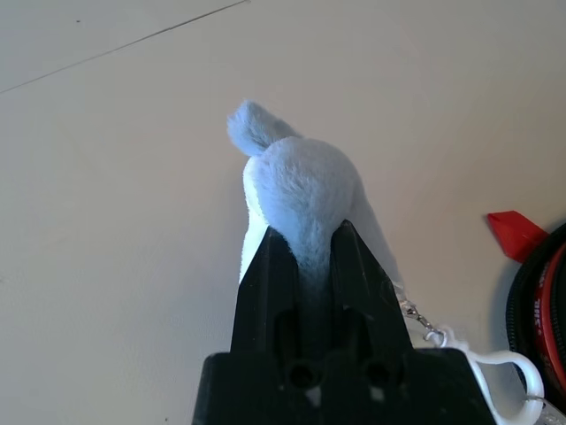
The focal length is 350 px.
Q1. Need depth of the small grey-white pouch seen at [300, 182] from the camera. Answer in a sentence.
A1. In camera coordinates, the small grey-white pouch seen at [300, 182] has a depth of 10.4 centimetres.

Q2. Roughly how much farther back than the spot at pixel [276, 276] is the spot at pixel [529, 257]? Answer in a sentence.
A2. Compared with the spot at pixel [276, 276], the spot at pixel [529, 257] is farther from the lens by 10.3 centimetres.

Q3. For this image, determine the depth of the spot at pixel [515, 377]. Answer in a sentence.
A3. The distance between the lens and the spot at pixel [515, 377] is 16.5 centimetres.

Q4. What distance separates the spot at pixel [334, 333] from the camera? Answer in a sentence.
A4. The estimated depth of the spot at pixel [334, 333] from the camera is 8.7 centimetres.

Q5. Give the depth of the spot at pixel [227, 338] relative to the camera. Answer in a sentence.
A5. The spot at pixel [227, 338] lies at roughly 17.0 centimetres from the camera.

